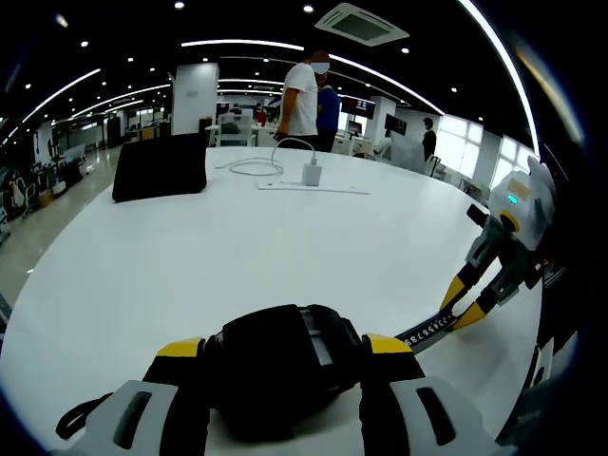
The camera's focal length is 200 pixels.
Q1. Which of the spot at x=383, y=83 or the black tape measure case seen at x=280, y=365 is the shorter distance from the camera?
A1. The black tape measure case seen at x=280, y=365.

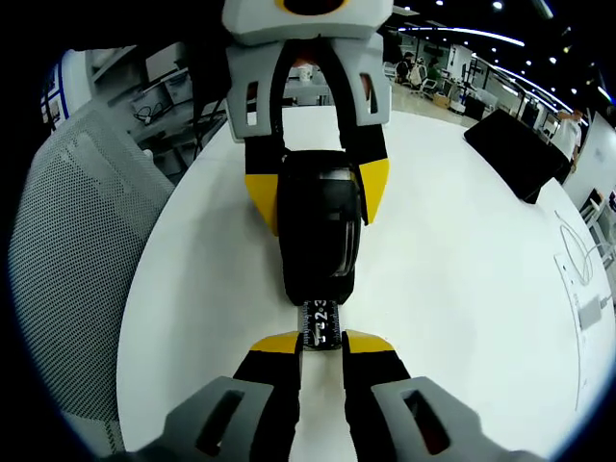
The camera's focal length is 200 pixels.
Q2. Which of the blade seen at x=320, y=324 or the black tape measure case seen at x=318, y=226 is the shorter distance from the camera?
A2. The black tape measure case.

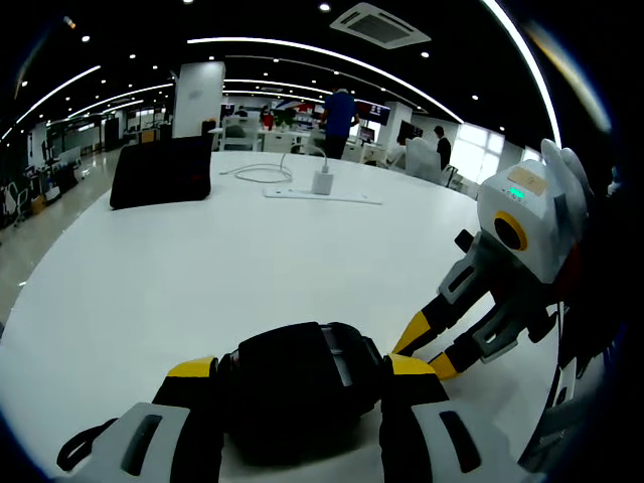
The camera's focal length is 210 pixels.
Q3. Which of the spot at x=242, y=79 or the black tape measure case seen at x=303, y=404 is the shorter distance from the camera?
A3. The black tape measure case seen at x=303, y=404.

